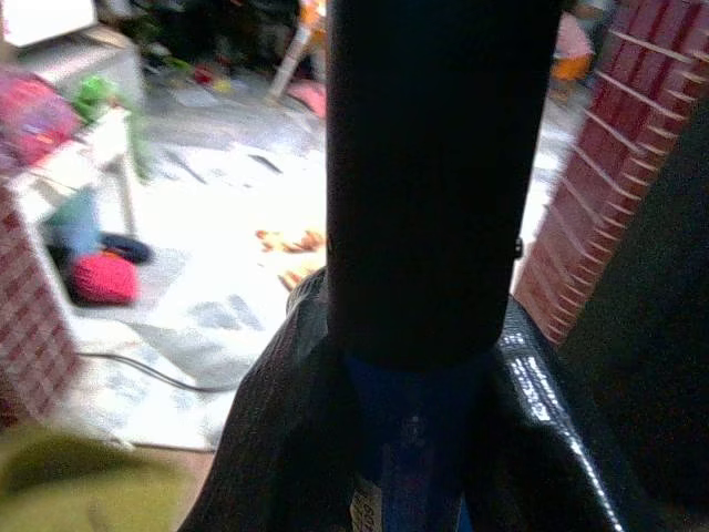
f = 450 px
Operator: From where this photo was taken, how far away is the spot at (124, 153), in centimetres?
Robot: 118.9 cm.
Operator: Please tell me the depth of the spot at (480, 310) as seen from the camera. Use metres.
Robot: 0.059 m.
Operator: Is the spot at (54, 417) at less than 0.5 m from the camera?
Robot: Nope.
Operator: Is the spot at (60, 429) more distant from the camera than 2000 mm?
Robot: Nope.
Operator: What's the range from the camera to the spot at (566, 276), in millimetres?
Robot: 658 mm.
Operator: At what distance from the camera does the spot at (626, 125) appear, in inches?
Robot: 21.5 in.
